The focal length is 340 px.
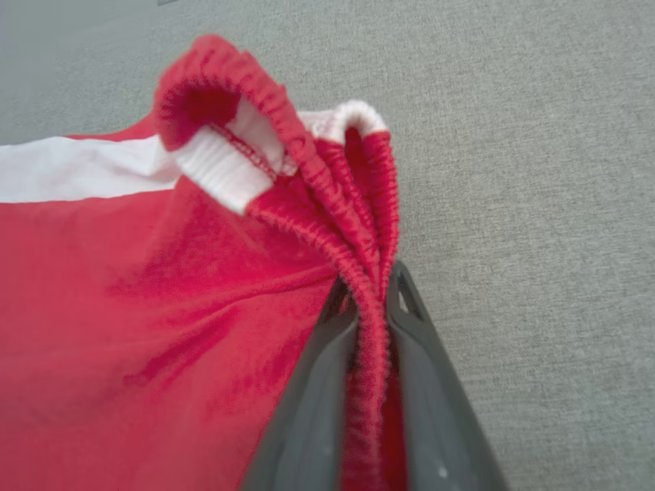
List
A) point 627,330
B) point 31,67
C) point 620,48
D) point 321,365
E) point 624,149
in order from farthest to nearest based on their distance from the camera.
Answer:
point 31,67
point 620,48
point 624,149
point 627,330
point 321,365

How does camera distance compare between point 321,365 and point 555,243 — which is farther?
point 555,243

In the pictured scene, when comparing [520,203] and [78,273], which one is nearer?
[520,203]

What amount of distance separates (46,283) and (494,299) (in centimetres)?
21.5

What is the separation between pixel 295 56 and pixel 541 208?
0.165 metres

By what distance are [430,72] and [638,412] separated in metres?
0.177

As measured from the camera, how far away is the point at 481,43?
0.178 meters

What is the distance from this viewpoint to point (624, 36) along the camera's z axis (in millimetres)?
159

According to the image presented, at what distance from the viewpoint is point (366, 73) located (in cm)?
18.7

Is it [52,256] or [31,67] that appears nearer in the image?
[52,256]

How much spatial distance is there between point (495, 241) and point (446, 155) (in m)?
0.048

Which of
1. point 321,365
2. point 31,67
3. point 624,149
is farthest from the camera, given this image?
point 31,67

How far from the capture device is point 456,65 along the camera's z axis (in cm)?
17.5

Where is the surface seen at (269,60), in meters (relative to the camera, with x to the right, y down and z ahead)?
(-0.036, -0.115, 0.212)

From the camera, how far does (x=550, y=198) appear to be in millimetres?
137

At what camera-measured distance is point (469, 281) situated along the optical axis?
134mm

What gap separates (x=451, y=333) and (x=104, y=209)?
17.6 cm

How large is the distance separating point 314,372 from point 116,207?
0.510ft

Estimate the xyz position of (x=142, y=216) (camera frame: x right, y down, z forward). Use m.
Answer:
(-0.088, -0.014, 0.168)

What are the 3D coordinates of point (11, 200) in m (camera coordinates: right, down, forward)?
(-0.182, -0.026, 0.204)

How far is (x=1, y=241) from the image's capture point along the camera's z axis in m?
0.196

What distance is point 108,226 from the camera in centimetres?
17.4

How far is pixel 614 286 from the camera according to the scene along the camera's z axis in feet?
0.392
